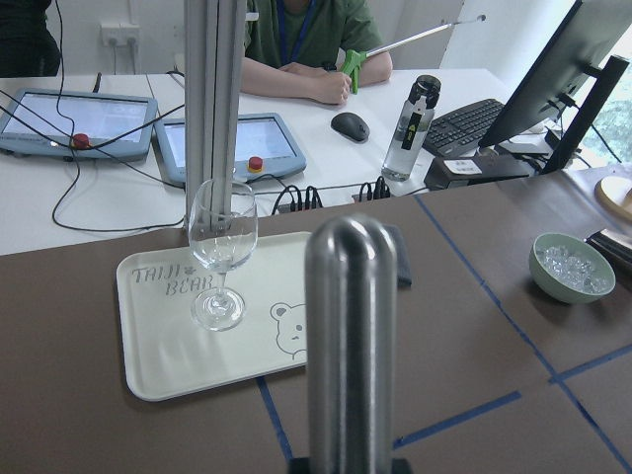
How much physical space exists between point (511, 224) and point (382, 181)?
0.874 feet

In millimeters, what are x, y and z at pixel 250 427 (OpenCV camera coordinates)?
(-74, 209, 513)

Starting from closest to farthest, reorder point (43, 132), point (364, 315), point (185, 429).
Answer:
1. point (364, 315)
2. point (185, 429)
3. point (43, 132)

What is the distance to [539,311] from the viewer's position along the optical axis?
2.375 feet

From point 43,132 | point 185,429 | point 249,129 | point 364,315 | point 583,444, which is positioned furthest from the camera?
point 249,129

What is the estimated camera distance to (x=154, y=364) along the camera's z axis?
54.3 centimetres

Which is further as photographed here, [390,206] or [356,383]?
[390,206]

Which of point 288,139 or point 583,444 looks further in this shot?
point 288,139

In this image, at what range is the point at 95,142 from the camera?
0.950 m

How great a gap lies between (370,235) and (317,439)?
47 millimetres

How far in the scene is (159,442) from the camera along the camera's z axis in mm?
484

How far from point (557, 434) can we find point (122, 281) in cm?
59.4

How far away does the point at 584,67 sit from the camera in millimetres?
1046

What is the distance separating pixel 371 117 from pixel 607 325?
2.619 ft

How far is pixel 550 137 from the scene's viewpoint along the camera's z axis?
4.327 ft

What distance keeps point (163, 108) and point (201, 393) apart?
0.805m

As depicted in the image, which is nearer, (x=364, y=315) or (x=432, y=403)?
(x=364, y=315)

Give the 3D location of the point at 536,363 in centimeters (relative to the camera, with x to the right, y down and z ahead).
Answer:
(31.2, 17.6, 65.0)

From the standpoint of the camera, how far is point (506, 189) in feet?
3.134

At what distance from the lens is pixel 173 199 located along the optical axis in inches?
35.74

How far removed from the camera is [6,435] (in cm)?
46.2

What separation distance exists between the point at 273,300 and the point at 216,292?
0.078 metres

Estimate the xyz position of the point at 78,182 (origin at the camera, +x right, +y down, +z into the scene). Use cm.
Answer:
(-46.3, -11.2, 89.3)
